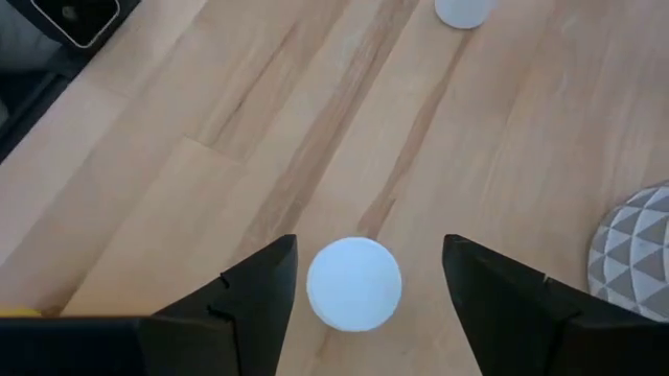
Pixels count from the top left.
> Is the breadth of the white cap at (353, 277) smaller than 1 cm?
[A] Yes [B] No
[B]
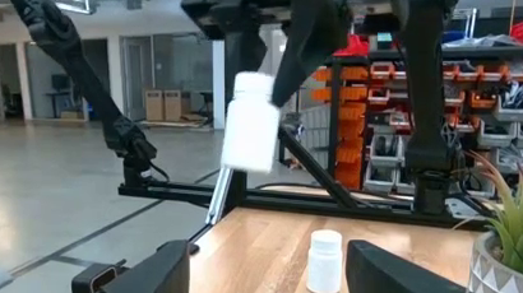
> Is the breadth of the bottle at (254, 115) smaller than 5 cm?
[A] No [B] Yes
[B]
